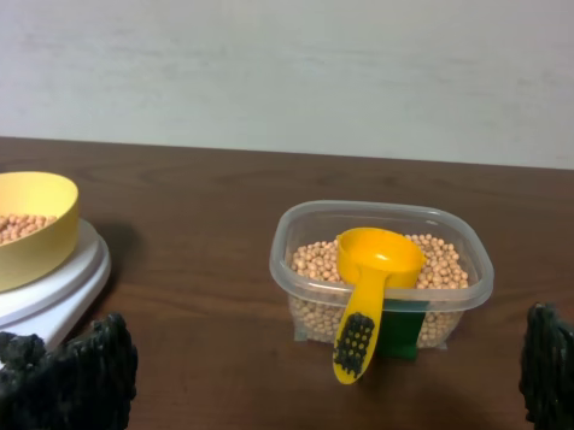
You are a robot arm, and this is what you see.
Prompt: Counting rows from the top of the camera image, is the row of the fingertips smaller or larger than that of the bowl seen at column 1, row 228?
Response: The row number is larger for the fingertips.

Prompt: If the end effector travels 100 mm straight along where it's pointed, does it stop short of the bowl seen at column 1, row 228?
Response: Yep

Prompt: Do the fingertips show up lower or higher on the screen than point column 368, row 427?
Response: The fingertips are higher in the photo.

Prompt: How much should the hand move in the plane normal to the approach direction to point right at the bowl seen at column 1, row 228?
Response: The gripper should go 26.3 cm left and 7.1 cm down.

